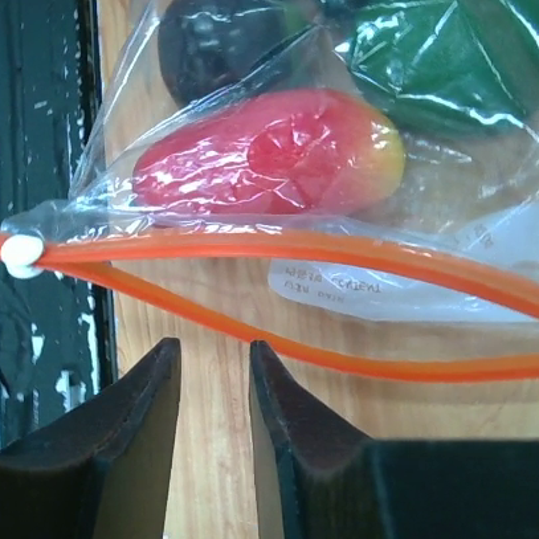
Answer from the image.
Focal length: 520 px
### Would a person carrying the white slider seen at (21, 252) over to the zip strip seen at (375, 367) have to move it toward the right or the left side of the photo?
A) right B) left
A

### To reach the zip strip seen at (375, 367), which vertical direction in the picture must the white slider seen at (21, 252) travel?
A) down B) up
A

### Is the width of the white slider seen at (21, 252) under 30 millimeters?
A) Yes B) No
A

